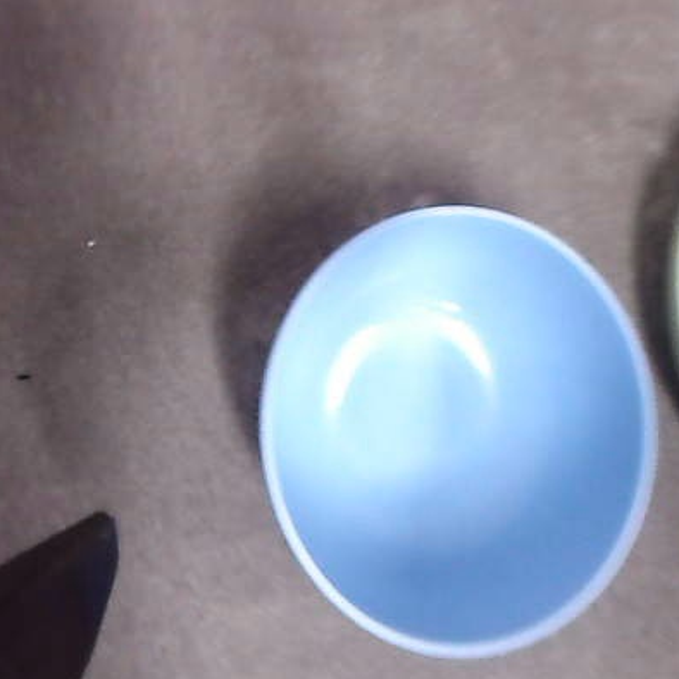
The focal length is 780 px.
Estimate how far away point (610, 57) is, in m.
0.348
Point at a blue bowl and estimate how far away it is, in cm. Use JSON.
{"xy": [459, 428], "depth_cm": 29.2}
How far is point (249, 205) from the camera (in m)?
0.277
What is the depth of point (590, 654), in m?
0.315
